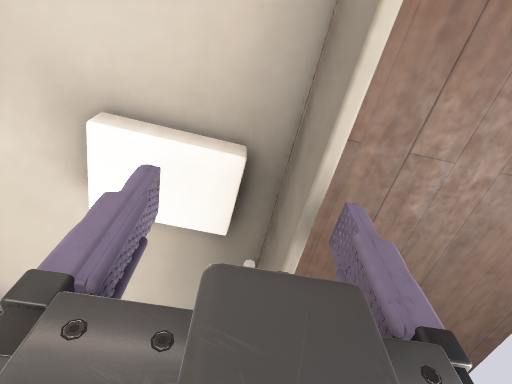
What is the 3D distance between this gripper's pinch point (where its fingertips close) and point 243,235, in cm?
7.4

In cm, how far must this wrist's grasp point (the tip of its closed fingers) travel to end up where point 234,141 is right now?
5.1

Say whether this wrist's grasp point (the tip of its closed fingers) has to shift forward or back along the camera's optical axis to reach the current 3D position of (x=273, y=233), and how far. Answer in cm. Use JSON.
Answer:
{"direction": "forward", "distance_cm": 4.5}

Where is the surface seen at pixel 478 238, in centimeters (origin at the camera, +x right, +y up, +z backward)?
(71.7, -15.0, -96.1)

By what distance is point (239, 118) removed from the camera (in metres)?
0.18

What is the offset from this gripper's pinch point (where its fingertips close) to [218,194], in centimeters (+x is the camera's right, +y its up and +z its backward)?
(-2.0, 0.6, -2.7)

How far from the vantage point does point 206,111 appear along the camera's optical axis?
0.18 m

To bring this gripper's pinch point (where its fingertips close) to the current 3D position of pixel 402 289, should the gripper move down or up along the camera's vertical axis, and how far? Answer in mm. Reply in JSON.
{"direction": "down", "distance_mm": 26}

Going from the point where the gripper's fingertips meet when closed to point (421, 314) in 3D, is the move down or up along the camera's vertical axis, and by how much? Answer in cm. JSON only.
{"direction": "down", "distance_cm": 3.2}

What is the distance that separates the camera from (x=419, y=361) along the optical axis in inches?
2.79

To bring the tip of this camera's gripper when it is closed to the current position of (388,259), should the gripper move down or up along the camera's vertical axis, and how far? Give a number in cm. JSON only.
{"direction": "down", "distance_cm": 1.9}

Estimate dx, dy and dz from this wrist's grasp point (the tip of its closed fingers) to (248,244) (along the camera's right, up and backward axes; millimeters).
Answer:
(-3, -33, -73)

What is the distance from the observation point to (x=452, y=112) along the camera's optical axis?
2.464 ft

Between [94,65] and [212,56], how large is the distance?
0.07 metres

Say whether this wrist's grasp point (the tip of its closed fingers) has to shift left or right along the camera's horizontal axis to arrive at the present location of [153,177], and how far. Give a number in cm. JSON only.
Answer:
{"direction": "left", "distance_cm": 4.4}

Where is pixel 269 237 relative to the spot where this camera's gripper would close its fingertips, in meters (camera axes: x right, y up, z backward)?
(0.013, -0.025, -0.057)

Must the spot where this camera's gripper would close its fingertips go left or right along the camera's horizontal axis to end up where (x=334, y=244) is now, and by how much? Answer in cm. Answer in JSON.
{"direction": "right", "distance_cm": 4.4}

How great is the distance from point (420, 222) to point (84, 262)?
39.82 inches

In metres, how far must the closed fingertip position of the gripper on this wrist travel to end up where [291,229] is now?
0.03
